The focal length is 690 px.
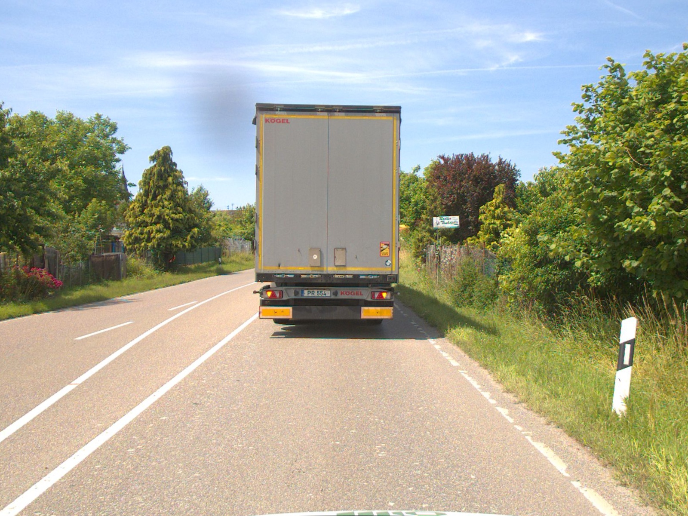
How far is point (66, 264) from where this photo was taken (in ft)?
96.1

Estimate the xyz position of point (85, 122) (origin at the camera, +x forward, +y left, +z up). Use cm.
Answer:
(5887, 2178, 1089)

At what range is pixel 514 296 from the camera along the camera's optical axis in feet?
47.8

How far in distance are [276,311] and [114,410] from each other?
553 cm

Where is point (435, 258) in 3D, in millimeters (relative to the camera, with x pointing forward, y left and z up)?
(27114, -3599, -27)

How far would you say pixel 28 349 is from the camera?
36.0ft

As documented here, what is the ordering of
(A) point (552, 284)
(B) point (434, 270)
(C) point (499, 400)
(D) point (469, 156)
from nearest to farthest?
(C) point (499, 400), (A) point (552, 284), (B) point (434, 270), (D) point (469, 156)

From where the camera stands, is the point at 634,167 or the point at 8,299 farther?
the point at 8,299

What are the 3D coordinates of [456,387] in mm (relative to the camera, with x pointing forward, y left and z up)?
(8041, -1310, -1432)

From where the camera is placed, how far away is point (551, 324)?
12059 millimetres

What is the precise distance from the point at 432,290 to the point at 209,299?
27.7ft

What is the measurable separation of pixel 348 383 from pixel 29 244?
17.0m

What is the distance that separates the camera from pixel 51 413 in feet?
21.9

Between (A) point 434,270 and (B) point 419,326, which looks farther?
(A) point 434,270

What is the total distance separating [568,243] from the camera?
10752 millimetres

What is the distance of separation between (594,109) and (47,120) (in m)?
53.0

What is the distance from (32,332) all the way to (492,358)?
30.9 ft

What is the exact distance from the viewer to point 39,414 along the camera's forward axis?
663 centimetres

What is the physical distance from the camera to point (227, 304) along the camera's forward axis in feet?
65.5

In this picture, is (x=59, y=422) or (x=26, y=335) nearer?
(x=59, y=422)

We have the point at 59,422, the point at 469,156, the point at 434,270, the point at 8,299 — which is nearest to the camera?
the point at 59,422

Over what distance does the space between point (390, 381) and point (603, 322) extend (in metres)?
4.18

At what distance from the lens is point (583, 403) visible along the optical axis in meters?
6.70
